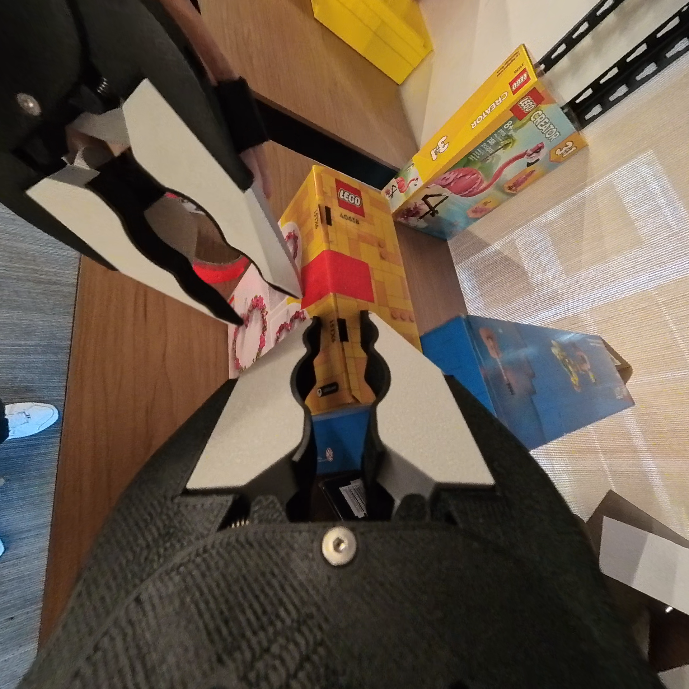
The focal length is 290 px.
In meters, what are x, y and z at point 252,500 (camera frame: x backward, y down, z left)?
(-0.063, 0.034, 0.020)

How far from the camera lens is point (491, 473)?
0.066 metres

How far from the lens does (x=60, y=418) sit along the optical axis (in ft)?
3.452

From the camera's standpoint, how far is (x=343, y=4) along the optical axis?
0.608 meters

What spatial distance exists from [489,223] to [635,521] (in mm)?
515

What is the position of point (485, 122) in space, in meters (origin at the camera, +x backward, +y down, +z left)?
(-0.388, -0.298, -0.189)

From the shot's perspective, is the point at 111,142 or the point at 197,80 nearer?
the point at 197,80

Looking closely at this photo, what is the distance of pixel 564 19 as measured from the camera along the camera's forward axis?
0.487 m

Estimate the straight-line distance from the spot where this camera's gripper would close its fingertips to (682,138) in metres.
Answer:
0.553

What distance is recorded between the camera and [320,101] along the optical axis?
0.540m

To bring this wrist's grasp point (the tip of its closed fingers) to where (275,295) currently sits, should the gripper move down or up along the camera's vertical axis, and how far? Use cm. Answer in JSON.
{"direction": "up", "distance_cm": 2.1}

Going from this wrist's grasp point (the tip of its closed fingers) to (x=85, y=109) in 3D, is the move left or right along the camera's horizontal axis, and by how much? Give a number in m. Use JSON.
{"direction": "left", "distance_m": 0.083}

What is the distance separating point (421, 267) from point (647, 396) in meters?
0.388

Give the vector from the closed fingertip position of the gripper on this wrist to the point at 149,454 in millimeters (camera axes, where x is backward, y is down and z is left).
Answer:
(-81, 102, 157)

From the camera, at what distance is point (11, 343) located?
104.5 cm

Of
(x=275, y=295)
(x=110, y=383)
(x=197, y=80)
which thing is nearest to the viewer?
(x=197, y=80)

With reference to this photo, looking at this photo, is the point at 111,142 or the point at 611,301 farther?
the point at 611,301

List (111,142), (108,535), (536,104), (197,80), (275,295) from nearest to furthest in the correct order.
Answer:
(108,535)
(197,80)
(111,142)
(275,295)
(536,104)

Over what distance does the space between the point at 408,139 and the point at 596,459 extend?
2.535 feet

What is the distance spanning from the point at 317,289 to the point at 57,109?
0.111 meters

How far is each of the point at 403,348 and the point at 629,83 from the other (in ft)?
2.030

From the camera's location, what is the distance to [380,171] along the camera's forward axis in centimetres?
62.9

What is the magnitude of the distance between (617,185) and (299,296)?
1.769 ft

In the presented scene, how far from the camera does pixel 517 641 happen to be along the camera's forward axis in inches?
1.58

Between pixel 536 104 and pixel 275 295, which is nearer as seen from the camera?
pixel 275 295

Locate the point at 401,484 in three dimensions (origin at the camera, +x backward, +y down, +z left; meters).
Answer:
(-0.069, 0.033, -0.014)

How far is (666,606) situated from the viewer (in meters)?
0.294
